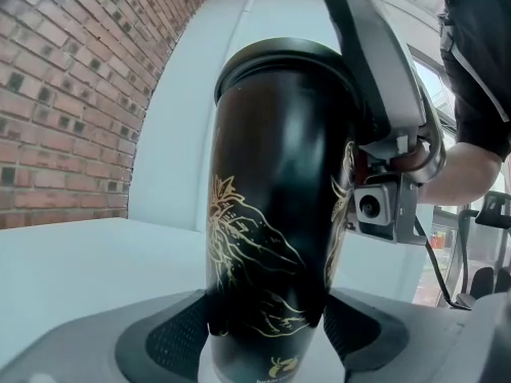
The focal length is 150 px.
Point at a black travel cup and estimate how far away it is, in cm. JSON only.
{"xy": [283, 156], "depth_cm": 6.6}
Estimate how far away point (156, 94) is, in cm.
55.9
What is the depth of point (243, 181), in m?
0.071
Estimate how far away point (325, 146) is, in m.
0.067
